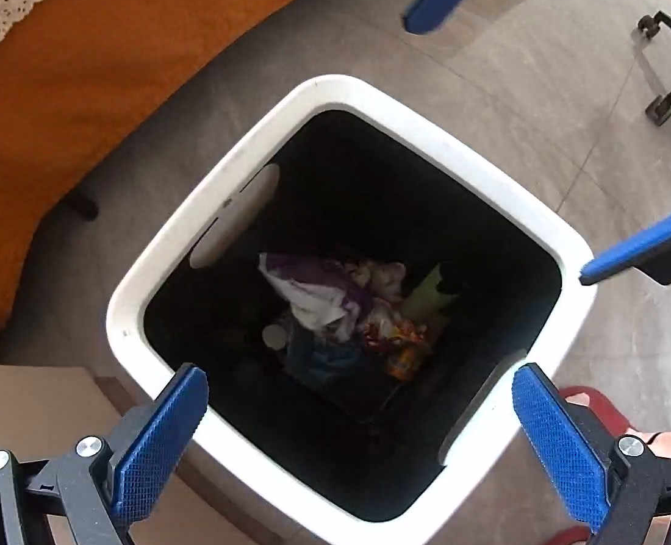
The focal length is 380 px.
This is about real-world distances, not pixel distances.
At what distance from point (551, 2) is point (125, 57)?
0.883m

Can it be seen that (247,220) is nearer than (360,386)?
Yes

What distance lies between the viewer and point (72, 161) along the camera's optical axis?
375mm

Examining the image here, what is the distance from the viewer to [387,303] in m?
0.412

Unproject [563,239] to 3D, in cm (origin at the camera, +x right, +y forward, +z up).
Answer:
(12.6, 18.1, 1.8)

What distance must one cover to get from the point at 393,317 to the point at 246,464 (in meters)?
0.248

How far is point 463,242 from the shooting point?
0.867 ft

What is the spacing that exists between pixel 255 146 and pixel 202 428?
0.502 feet

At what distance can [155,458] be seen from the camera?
0.076m

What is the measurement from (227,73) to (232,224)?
0.487m

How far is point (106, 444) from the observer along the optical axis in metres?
0.068

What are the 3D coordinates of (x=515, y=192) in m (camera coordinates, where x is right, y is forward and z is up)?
(0.099, 0.188, 0.044)

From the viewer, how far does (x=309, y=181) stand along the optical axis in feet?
0.930

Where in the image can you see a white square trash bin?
[209, 201]

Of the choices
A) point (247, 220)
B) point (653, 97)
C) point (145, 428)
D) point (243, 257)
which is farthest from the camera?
point (653, 97)

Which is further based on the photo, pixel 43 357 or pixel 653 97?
pixel 653 97

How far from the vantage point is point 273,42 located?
58.3 cm

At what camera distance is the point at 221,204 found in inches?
7.83
